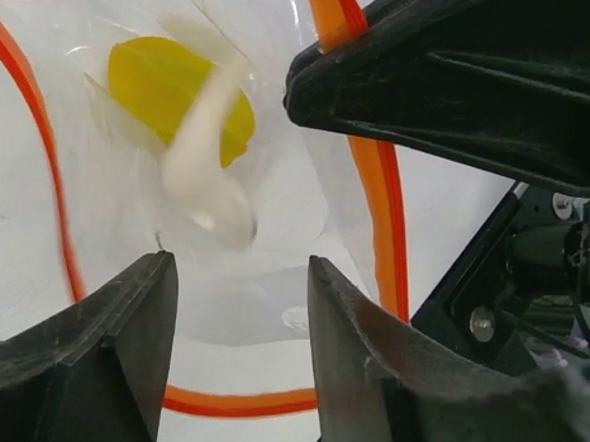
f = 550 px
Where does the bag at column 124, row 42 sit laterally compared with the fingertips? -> left: 8.1 centimetres
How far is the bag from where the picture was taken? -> 34.5 centimetres
